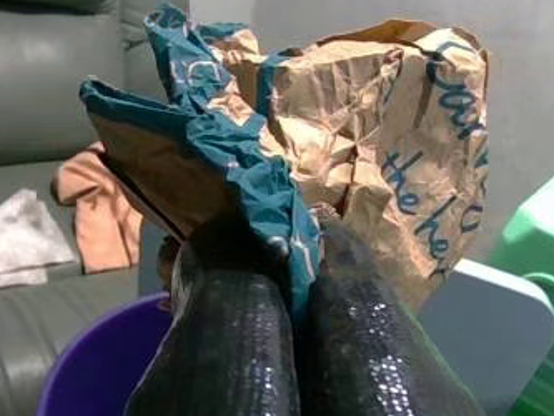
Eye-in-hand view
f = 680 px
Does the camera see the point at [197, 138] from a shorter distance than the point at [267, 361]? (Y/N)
N
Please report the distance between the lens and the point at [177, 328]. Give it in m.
0.068
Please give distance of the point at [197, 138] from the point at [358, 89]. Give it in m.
0.050
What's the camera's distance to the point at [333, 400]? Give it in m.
0.062
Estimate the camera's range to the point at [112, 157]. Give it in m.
0.117
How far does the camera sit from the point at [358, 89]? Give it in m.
0.137
